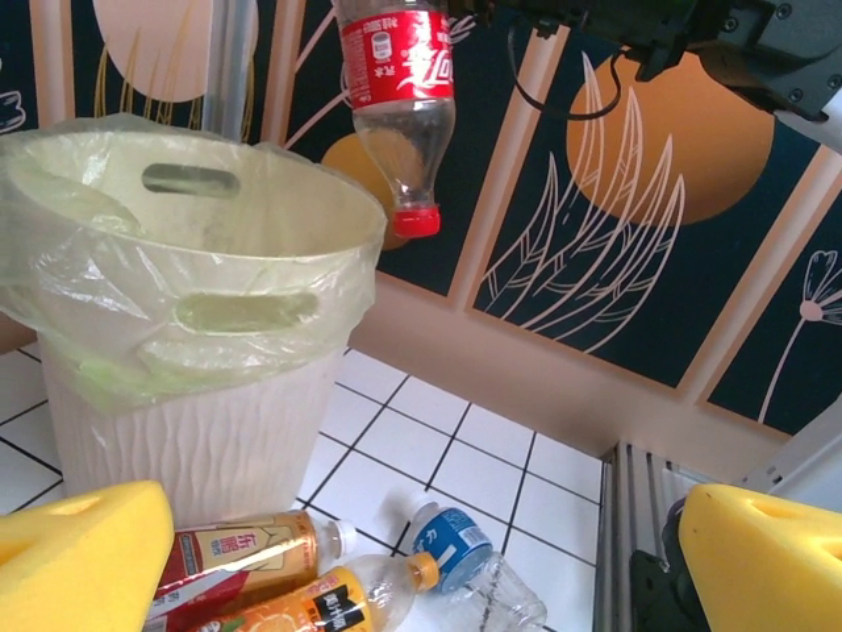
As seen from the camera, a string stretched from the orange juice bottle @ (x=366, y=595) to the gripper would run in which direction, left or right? right
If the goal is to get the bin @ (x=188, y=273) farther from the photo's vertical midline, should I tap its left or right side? right
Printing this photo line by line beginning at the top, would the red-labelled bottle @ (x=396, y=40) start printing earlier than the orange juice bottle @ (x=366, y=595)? yes
